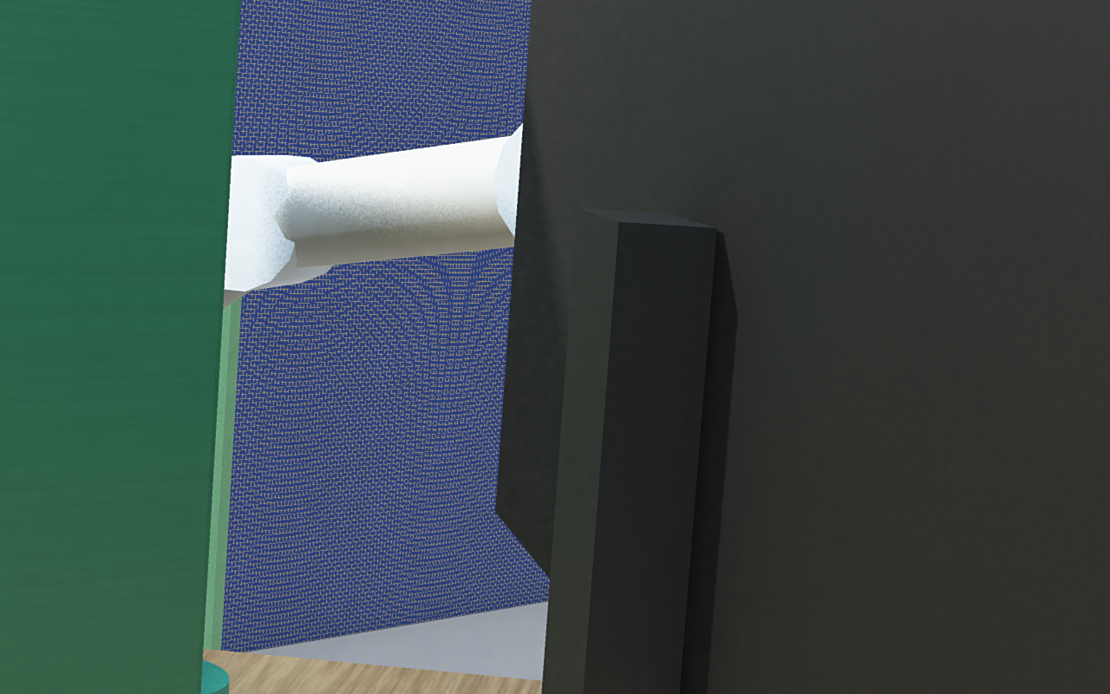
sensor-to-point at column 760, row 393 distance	55.2 cm
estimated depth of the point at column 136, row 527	94.1 cm
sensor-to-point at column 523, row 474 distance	85.4 cm
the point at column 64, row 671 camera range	92.6 cm
